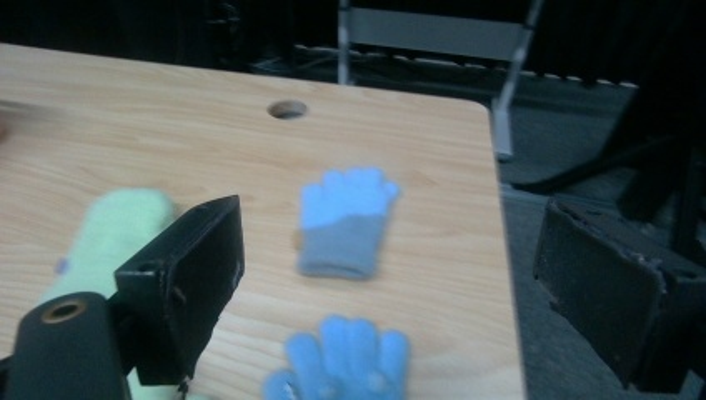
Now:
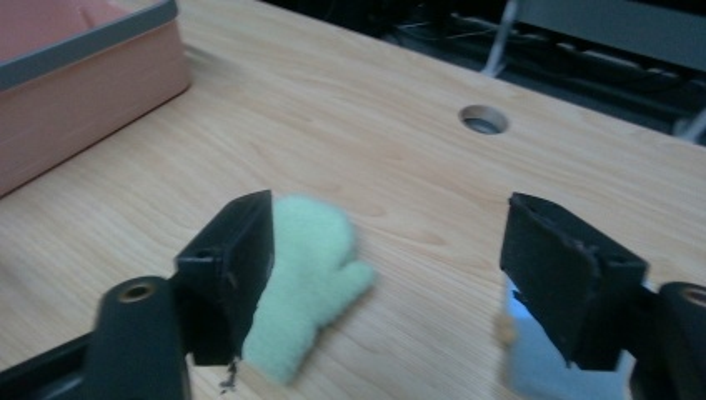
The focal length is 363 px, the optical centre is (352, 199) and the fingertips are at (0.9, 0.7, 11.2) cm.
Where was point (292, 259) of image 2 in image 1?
[117, 234]
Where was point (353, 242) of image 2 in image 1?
[171, 210]
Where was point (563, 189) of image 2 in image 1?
[347, 143]
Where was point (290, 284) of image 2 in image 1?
[114, 250]
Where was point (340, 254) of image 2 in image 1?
[158, 220]
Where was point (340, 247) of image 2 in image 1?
[158, 215]
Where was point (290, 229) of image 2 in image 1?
[112, 213]
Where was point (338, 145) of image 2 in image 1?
[162, 152]
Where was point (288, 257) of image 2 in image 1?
[113, 234]
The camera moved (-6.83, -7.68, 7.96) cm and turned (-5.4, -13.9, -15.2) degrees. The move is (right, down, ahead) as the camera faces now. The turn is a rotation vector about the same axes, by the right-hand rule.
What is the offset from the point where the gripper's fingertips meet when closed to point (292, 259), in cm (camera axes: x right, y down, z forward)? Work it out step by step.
Same point in image 1: (117, 234)
Lens distortion: small
Without the rotation = (117, 234) rotated by (5.4, 13.9, 15.2) degrees = (229, 153)
Parallax in y = 153 - 259 = -106 px
Pixels from centre = 153 - 199 = -46 px
Depth = (focal length · move down - pixels from centre · move ahead) / parallax = (363 · (-7.68) - (-46) · 7.96) / (-106) = (-2787.84 - (-366.16)) / (-106) = -2421.68 / (-106) = 22.8 cm
Right of the camera = (x - centre x) · depth / focal length = (292 - 352) · 22.8 / 363 = -3.8 cm
Down from the camera = (y - centre y) · depth / focal length = (259 - 199) · 22.8 / 363 = 3.8 cm
Offset = (right, down, depth) - fingertips = (-3.8, 3.8, 22.8) - (0.9, 0.7, 11.2) = (-4.7, 3.1, 11.6) cm
Between the fingers? no
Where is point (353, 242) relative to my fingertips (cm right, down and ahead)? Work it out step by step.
Same point in image 1: (171, 210)
Lens distortion: small
Without the rotation = (171, 210) rotated by (5.4, 13.9, 15.2) degrees = (277, 143)
Parallax in y = 143 - 242 = -99 px
Pixels from centre = 143 - 199 = -56 px
Depth = (focal length · move down - pixels from centre · move ahead) / parallax = (363 · (-7.68) - (-56) · 7.96) / (-99) = (-2787.84 - (-445.76)) / (-99) = -2342.08 / (-99) = 23.7 cm
Right of the camera = (x - centre x) · depth / focal length = (353 - 352) · 23.7 / 363 = 0.1 cm
Down from the camera = (y - centre y) · depth / focal length = (242 - 199) · 23.7 / 363 = 2.8 cm
Offset = (right, down, depth) - fingertips = (0.1, 2.8, 23.7) - (0.9, 0.7, 11.2) = (-0.8, 2.1, 12.5) cm
Between the fingers? no
